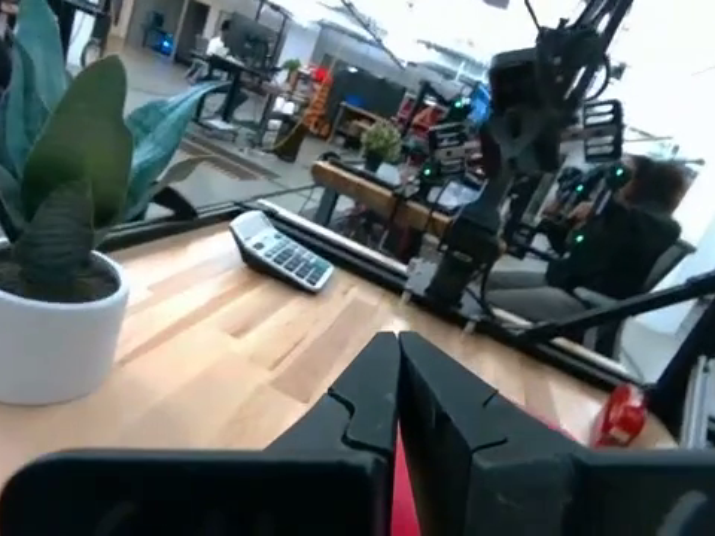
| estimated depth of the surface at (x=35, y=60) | 31.9 centimetres. |
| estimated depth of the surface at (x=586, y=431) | 59.3 centimetres. |
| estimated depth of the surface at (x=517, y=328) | 77.2 centimetres. |
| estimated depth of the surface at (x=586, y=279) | 195.1 centimetres. |
